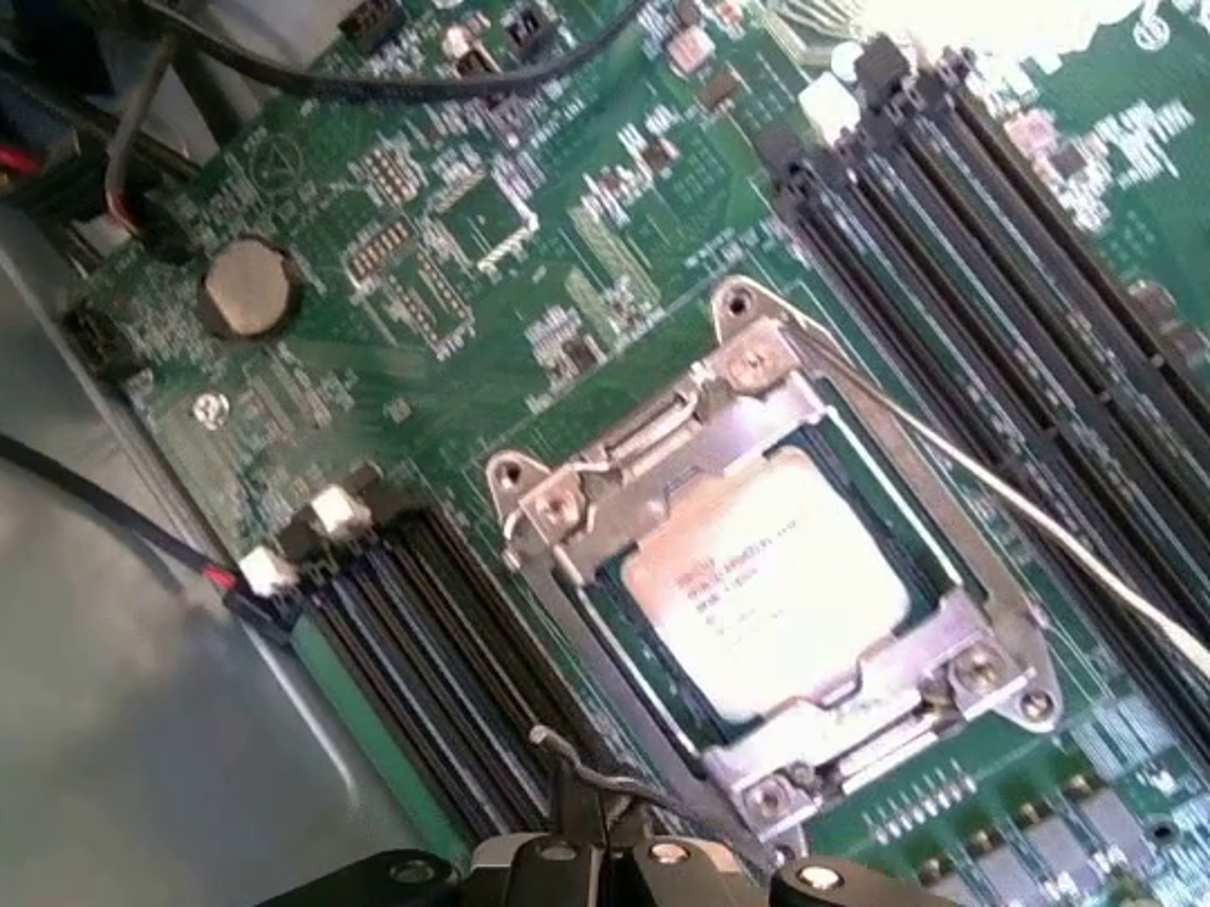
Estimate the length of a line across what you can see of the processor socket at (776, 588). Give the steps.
Real span ≈ 7.6 cm
Endpoints: (615, 711), (933, 470)
Apparent span = √((933 − 615)² + (711 − 470)²) = 399 px
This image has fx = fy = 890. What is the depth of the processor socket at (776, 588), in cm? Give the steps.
Depth = focal length × real span ÷ apparent span = 890 × 7.6 ÷ 399 = 17.0 cm
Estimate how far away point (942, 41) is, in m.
0.145
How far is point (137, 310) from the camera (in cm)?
19.8
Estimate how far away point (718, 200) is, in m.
0.169
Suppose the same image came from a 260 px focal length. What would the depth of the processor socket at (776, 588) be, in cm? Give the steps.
Depth = focal length × real span ÷ apparent span = 260 × 7.6 ÷ 399 = 5.0 cm
